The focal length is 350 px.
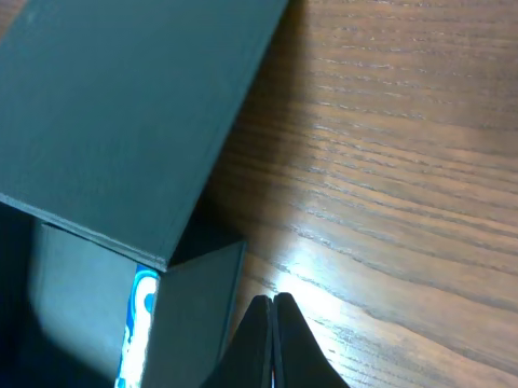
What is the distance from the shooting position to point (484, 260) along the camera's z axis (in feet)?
0.554

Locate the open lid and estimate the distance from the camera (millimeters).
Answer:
[110,108], 193 millimeters

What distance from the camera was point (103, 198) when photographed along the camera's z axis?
173 mm

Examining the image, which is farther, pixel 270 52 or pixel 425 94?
pixel 270 52

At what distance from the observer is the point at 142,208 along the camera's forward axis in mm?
165

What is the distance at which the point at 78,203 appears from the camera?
176 millimetres

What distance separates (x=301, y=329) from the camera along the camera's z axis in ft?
0.235

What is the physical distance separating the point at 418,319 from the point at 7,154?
9.67 inches

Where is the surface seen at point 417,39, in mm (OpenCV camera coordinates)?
(80, -79, 175)

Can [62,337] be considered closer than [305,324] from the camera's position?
No

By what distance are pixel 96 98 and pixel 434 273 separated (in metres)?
0.207

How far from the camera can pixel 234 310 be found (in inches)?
9.06

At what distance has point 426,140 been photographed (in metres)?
0.176

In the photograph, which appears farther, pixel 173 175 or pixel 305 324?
pixel 173 175

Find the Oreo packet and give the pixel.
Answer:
[145,313]

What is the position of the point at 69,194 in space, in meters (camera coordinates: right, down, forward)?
(-0.096, 0.000, 0.179)

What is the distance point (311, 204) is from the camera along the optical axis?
0.203 metres

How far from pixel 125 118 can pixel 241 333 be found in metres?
0.152
